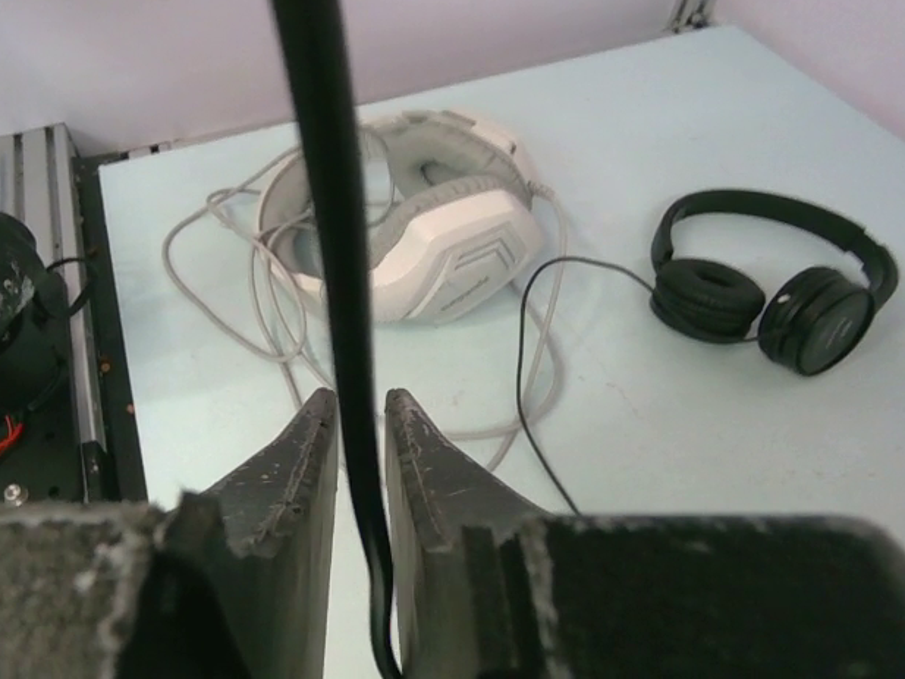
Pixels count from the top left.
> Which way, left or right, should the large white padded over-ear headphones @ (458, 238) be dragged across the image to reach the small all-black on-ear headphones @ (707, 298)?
right
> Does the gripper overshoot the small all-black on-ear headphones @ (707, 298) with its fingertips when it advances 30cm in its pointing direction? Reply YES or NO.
YES
